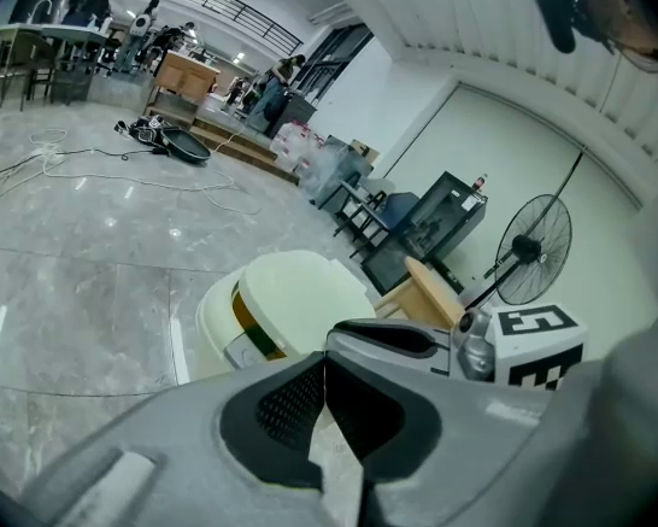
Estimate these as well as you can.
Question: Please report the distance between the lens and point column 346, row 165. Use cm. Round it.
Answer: Close to 193 cm.

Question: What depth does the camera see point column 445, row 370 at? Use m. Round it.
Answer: Roughly 0.10 m from the viewpoint.

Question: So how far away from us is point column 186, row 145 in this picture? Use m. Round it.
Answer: Close to 1.07 m.

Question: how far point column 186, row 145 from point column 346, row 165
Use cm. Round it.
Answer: About 160 cm apart.

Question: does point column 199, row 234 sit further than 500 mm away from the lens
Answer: yes

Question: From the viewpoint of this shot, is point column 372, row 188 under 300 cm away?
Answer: yes

